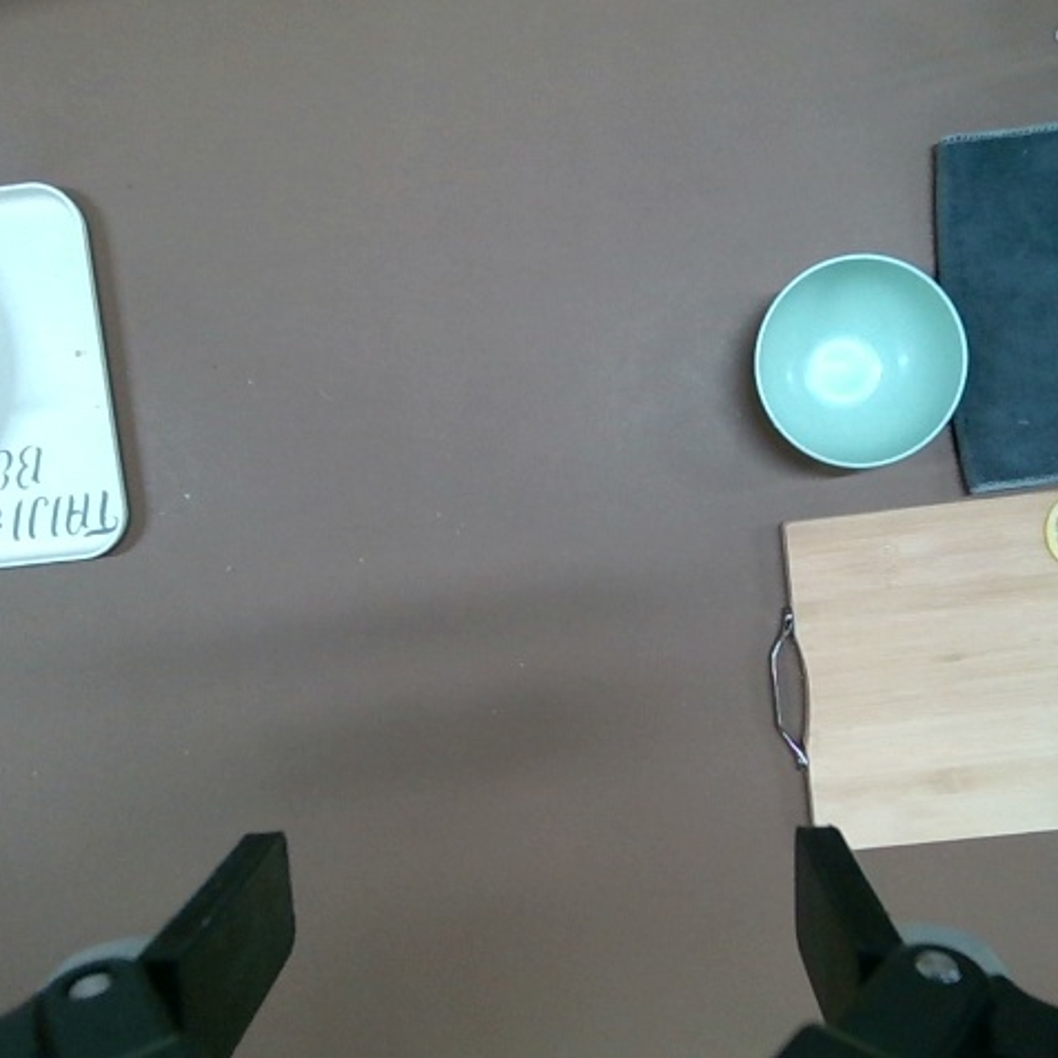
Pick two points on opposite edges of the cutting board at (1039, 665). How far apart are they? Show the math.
Physical span ≈ 23.5 cm
Opposite edges: (1023, 496), (1055, 827)
Apparent span = √((1055 - 1023)² + (827 - 496)²) = 333 px
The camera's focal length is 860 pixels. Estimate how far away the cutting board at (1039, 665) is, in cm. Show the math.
Depth = focal length · physical span / apparent span = 860 · 23.5 / 333 = 60.7 cm
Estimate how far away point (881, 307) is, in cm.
56.7
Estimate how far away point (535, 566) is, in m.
0.61
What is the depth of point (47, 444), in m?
0.61
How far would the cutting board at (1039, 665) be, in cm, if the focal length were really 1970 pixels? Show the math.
Depth = focal length · physical span / apparent span = 1970 · 23.5 / 333 = 139.0 cm
